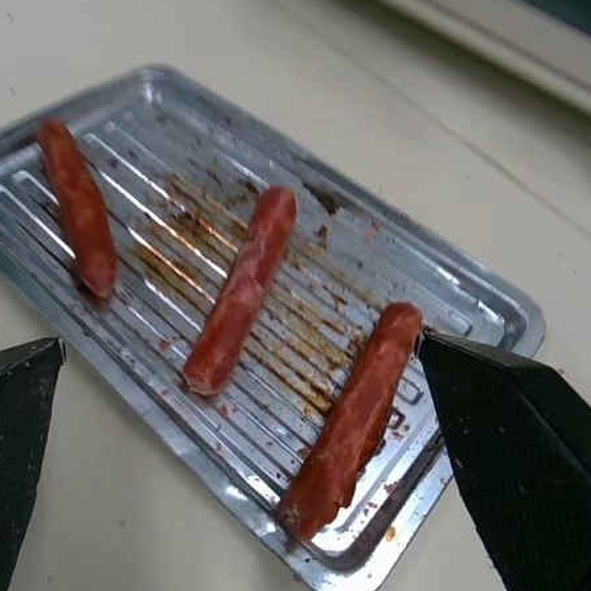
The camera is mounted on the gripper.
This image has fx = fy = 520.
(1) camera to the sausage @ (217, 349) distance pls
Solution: 18.4cm
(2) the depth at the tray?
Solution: 25.3cm
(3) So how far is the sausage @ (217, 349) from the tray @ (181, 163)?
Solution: 11.1cm
